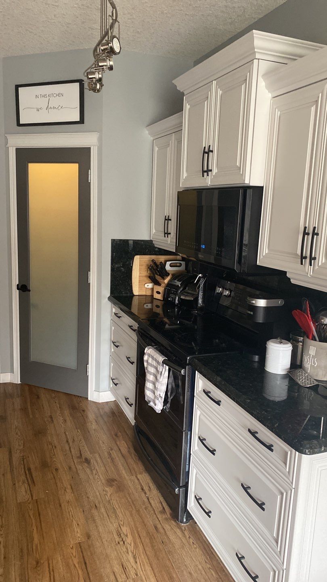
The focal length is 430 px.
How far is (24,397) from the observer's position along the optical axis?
3.75 meters

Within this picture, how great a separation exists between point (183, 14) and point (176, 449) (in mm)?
2543

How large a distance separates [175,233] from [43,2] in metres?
1.59

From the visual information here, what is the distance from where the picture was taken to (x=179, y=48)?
10.7 feet

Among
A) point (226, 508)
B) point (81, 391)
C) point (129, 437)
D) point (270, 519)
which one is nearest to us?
point (270, 519)

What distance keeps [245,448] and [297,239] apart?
0.89 m

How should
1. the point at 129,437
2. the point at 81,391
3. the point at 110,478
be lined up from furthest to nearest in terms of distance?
the point at 81,391 > the point at 129,437 > the point at 110,478

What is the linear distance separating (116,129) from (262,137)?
1.71m

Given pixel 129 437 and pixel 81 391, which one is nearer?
pixel 129 437

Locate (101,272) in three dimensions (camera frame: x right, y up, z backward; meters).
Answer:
(-0.51, 0.15, -3.54)

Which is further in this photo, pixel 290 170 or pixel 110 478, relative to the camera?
pixel 110 478

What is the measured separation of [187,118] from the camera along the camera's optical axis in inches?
103

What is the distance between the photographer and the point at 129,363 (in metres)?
3.13

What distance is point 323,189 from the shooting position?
1685mm

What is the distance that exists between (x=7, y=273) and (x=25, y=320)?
0.45m

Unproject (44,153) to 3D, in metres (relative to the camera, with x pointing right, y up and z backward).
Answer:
(-0.99, 1.14, -3.55)

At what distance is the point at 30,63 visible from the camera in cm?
345

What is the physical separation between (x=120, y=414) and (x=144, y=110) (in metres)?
2.48

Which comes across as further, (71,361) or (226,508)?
(71,361)

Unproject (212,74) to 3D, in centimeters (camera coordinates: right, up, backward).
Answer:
(26, 115, -228)

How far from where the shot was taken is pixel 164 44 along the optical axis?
3180 mm

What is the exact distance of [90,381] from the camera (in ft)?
12.1

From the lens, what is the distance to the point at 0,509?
2381mm
